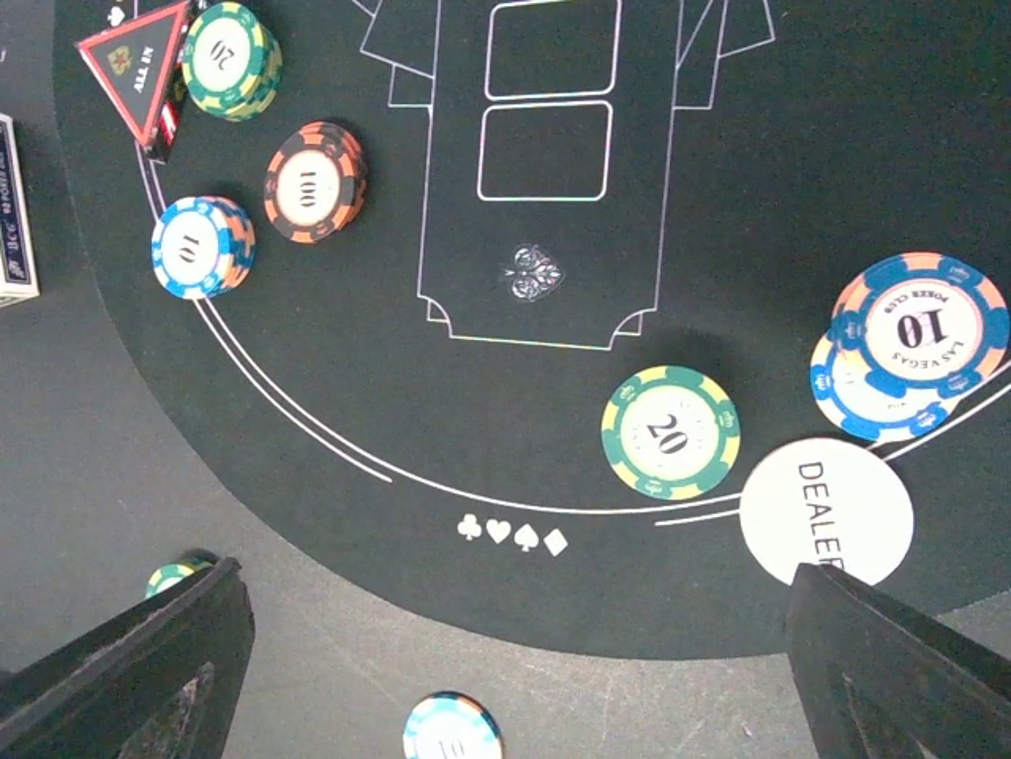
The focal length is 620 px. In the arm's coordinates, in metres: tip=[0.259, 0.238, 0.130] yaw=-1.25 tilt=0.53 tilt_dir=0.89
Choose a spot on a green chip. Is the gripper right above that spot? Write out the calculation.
Green chip: at (668, 426)
Spot straight below the gripper: (621, 475)
Gap right in the picture ~ 0.017 m
Gap up in the picture ~ 0.019 m
Picture right, in the arm's axes = (cos(yaw), sin(yaw)) = (cos(-1.25), sin(-1.25)) = (0.315, -0.949)
Picture up, in the arm's axes = (-sin(yaw), cos(yaw)) = (0.949, 0.315)
Move = gap right * picture right + gap up * picture up = 0.017 * (0.315, -0.949) + 0.019 * (0.949, 0.315) = (0.023, -0.010) m
New position = tip + move = (0.259, 0.238) + (0.023, -0.010) = (0.282, 0.228) m
Distance to move = sqrt(0.023**2 + (-0.010)**2) = 0.025 m
Lined up (within 0.02 m)? 0.025 >= 0.02, so no
